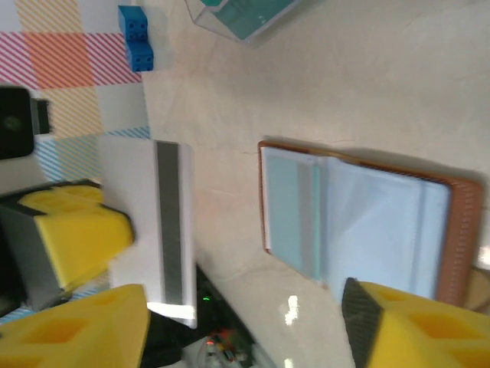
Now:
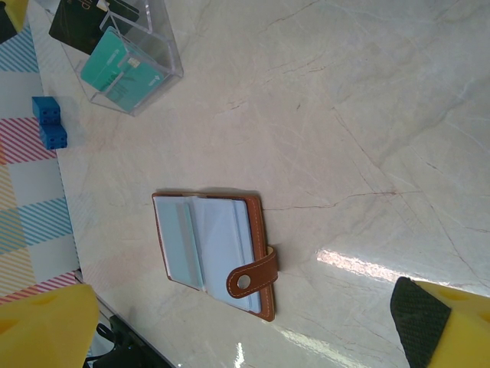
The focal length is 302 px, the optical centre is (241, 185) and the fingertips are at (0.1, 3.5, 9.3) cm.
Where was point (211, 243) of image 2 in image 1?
[354, 234]
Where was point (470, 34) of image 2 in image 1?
out of view
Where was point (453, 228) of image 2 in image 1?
out of view
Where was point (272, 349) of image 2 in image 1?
out of view
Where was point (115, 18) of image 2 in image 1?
out of view
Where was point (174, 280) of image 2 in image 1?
[274, 256]
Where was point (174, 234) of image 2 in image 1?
[286, 202]
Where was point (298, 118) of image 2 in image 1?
out of view
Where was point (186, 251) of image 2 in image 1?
[303, 229]
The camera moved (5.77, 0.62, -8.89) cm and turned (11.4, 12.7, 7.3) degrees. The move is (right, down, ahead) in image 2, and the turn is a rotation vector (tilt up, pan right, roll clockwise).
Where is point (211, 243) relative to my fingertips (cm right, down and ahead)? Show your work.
Same point in image 1: (354, 234)
Lens distortion: small
Corrected for the turn = (354, 234) rotated by (-11.4, -12.7, -7.3) degrees = (295, 283)
Shift in x = 295 - 211 = 84 px
Pixels from centre = 295 - 241 = 54 px
Depth = (focal length · move right - pixels from centre · move ahead) / shift = (302 · 5.77 - 54 · (-8.89)) / 84 = (1742.54 - (-480.06)) / 84 = 2222.6 / 84 = 26.5 cm
Right of the camera = (x - centre x) · depth / focal length = (211 - 241) · 26.5 / 302 = -2.6 cm
Down from the camera = (y - centre y) · depth / focal length = (243 - 185) · 26.5 / 302 = 5.1 cm
From the fingertips = (right, down, depth) - fingertips = (-2.6, 5.1, 26.5) - (0.1, 3.5, 9.3) = (-2.7, 1.6, 17.2) cm
Between the fingers? no
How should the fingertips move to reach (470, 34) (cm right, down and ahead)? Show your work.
Same point in image 1: out of view, so can't triangulate
Estimated depth ≈ 12.5 cm
Right of the camera = (x - centre x) · depth / focal length = (470 - 241) · 12.5 / 302 = 9.5 cm
Down from the camera = (y - centre y) · depth / focal length = (34 - 185) · 12.5 / 302 = -6.2 cm
From the fingertips = (right, down, depth) - fingertips = (9.5, -6.2, 12.5) - (0.1, 3.5, 9.3) = (9.4, -9.7, 3.2) cm
Between the fingers? no
